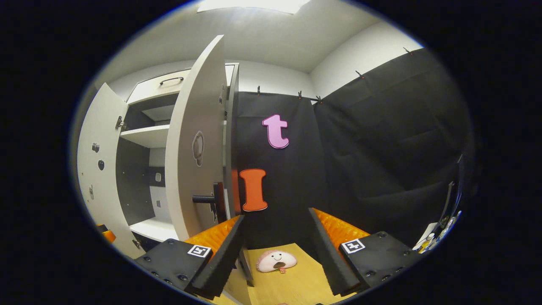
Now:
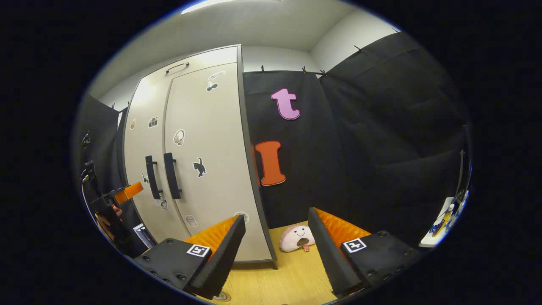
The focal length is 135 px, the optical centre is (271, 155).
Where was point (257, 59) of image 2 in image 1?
[255, 78]
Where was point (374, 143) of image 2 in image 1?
[361, 176]
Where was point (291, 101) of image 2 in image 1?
[282, 128]
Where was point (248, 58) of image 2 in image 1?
[246, 76]
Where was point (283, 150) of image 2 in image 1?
[268, 179]
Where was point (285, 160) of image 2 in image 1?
[269, 189]
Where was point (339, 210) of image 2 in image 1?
hidden
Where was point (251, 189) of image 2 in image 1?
hidden
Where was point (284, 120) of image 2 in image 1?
[272, 148]
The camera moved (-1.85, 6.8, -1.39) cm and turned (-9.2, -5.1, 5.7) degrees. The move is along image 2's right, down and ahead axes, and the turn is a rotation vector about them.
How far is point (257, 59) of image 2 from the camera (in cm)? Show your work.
Match in image 1: (255, 78)
Lens distortion: too large to triangulate
Depth by eye ~ 118.6 cm
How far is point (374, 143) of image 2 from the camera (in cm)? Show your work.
Match in image 1: (361, 176)
Lens distortion: too large to triangulate
Depth by eye ~ 67.6 cm
